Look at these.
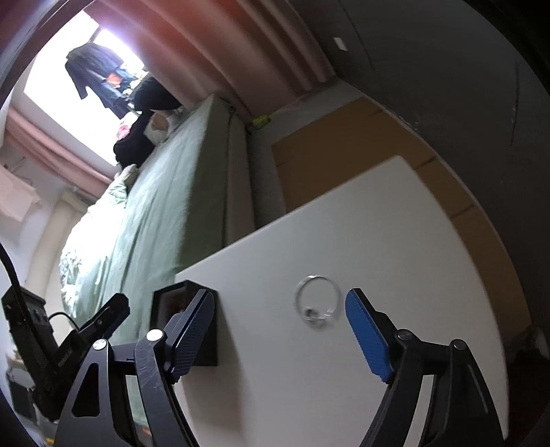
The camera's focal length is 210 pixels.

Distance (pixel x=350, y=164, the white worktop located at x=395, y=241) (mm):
726
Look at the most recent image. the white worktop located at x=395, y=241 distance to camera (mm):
188
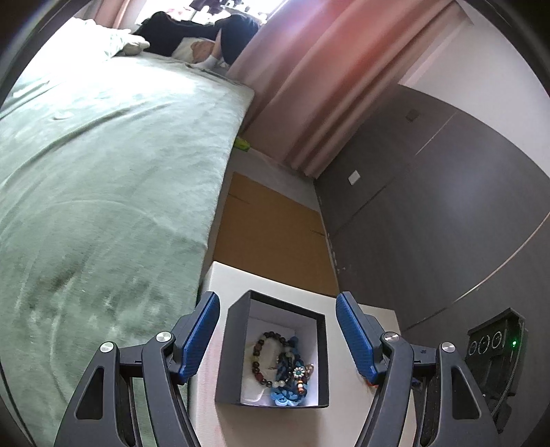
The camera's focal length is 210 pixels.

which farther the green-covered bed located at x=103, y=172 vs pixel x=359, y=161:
pixel x=359, y=161
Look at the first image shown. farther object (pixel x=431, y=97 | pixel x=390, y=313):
pixel x=431, y=97
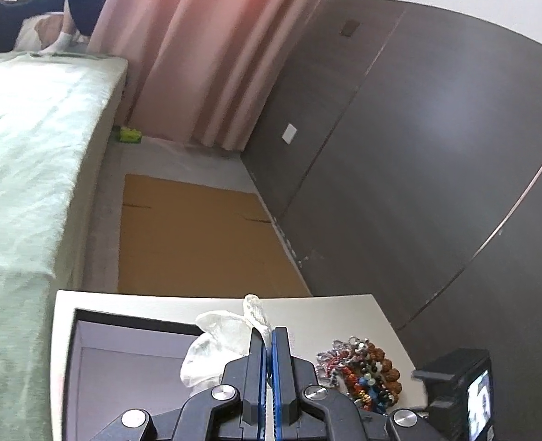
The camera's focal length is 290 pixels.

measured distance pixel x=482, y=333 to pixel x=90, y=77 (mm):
1349
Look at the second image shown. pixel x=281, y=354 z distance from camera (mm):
221
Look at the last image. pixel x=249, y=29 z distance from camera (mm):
1215
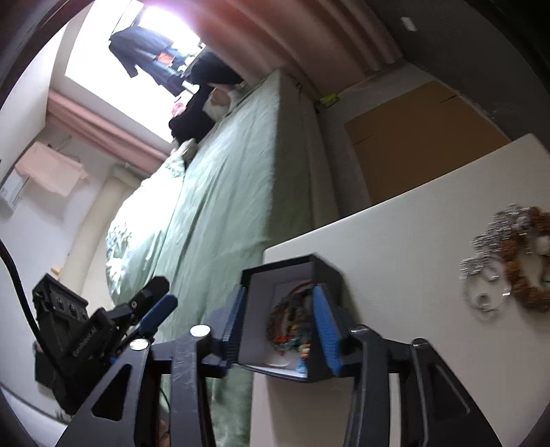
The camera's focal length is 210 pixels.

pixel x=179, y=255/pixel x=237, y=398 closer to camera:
pixel x=237, y=398
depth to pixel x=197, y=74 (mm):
1042
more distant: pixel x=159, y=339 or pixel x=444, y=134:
pixel x=444, y=134
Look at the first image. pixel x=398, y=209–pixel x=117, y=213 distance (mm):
1482
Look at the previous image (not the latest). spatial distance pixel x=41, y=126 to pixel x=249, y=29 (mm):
1158
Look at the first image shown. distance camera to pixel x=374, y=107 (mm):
888
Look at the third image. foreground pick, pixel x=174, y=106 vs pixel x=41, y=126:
pixel x=41, y=126
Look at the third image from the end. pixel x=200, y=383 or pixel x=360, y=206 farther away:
pixel x=360, y=206
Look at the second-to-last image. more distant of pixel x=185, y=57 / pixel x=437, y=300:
pixel x=185, y=57
